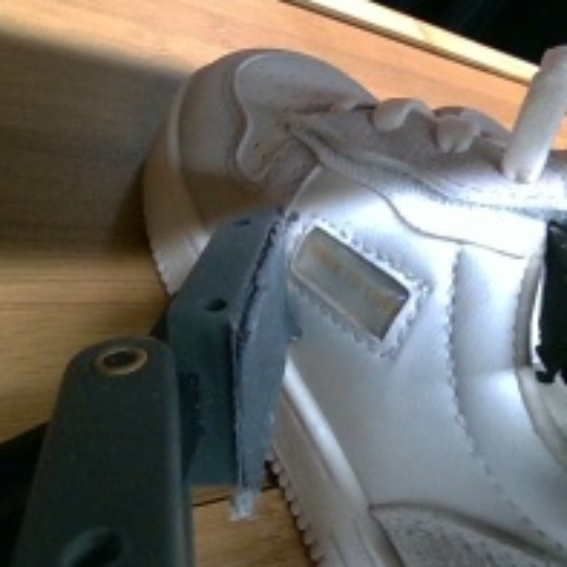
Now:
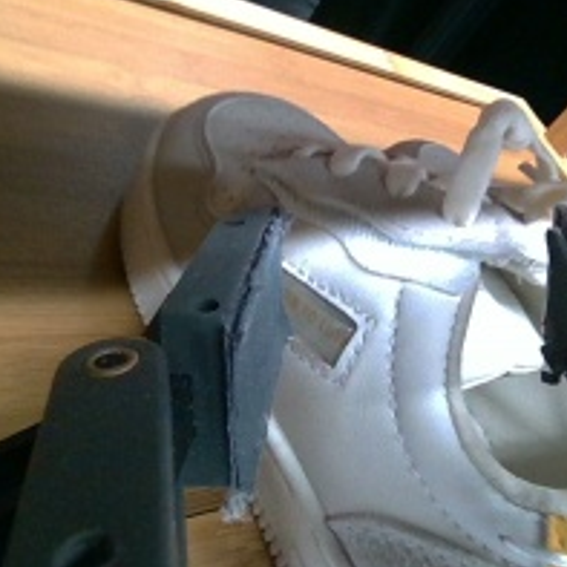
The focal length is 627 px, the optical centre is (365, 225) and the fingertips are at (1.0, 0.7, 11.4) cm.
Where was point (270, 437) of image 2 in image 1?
[306, 416]
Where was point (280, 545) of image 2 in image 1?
[315, 534]
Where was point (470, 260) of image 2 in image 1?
[536, 219]
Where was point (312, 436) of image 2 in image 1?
[356, 415]
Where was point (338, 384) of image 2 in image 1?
[387, 358]
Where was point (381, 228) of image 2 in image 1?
[433, 185]
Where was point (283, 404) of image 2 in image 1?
[320, 380]
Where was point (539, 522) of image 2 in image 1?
out of view
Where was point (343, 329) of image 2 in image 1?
[393, 297]
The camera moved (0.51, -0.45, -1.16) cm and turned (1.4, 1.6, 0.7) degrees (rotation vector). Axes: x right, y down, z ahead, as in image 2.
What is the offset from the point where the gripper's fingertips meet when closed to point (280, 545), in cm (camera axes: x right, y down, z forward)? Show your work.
In image 1: (315, 534)
Lens distortion: small
Without the rotation = (315, 534) rotated by (-1.4, -1.6, -0.7) degrees = (301, 555)
Parallax in x = 301 − 280 = 21 px
Pixels from centre = 301 − 365 = -64 px
Depth = (focal length × move right − pixels from centre × move ahead) ÷ parallax = (627 × 0.51 − (-64) × (-1.16)) ÷ 21 = (319.77 − 74.24) ÷ 21 = 245.53 ÷ 21 = 11.7 cm
Right of the camera = (x − centre x) × depth ÷ focal length = (280 − 365) × 11.7 ÷ 627 = -1.6 cm
Down from the camera = (y − centre y) × depth ÷ focal length = (545 − 225) × 11.7 ÷ 627 = 6.0 cm
Offset = (right, down, depth) − fingertips = (-1.6, 6.0, 11.7) − (1.0, 0.7, 11.4) = (-2.6, 5.3, 0.3) cm
Would the fingertips close on that exact spot? no
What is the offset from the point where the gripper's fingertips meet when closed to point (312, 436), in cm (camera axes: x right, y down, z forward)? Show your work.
In image 1: (356, 415)
Lens distortion: small
Without the rotation = (356, 415) rotated by (-1.4, -1.6, -0.7) degrees = (341, 432)
Parallax in x = 341 − 312 = 29 px
Pixels from centre = 341 − 365 = -24 px
Depth = (focal length × move right − pixels from centre × move ahead) ÷ parallax = (627 × 0.51 − (-24) × (-1.16)) ÷ 29 = (319.77 − 27.84) ÷ 29 = 291.93 ÷ 29 = 10.1 cm
Right of the camera = (x − centre x) × depth ÷ focal length = (312 − 365) × 10.1 ÷ 627 = -0.9 cm
Down from the camera = (y − centre y) × depth ÷ focal length = (436 − 225) × 10.1 ÷ 627 = 3.4 cm
Offset = (right, down, depth) − fingertips = (-0.9, 3.4, 10.1) − (1.0, 0.7, 11.4) = (-1.9, 2.7, -1.3) cm
Would the fingertips close on that exact spot? no
